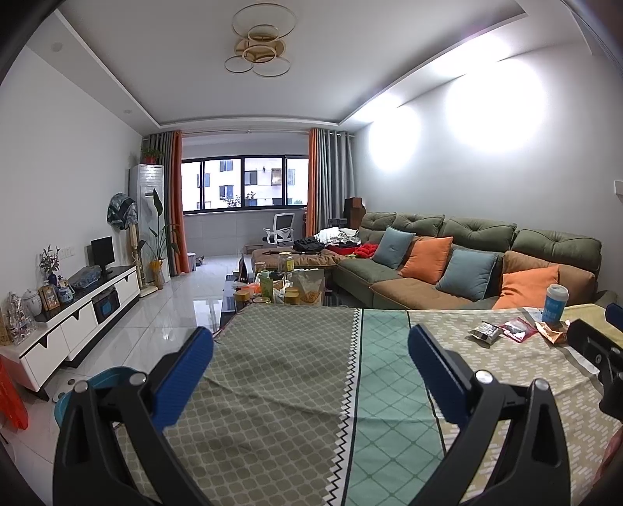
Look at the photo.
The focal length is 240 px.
Depth estimate for the spot at pixel column 142, row 117, please.
[a] 1.0 metres [b] 2.0 metres [c] 9.2 metres [d] 4.3 metres
b
whats closer to the camera the spot at pixel column 216, row 237 or the spot at pixel column 402, row 276
[a] the spot at pixel column 402, row 276 [b] the spot at pixel column 216, row 237
a
the depth at the spot at pixel column 456, row 252?
[a] 0.7 metres [b] 1.5 metres
b
Report the depth value at the spot at pixel column 124, row 166.
[a] 0.6 metres [b] 1.2 metres [c] 2.2 metres
c
depth of the spot at pixel column 259, row 238
[a] 4.4 metres [b] 2.3 metres
a
what depth is the spot at pixel column 238, row 189 at
[a] 2.1 metres [b] 1.0 metres [c] 4.2 metres
c
I'd like to know the distance between the spot at pixel column 238, row 189 and the spot at pixel column 259, row 238.
[a] 1.0 metres [b] 1.8 metres
a
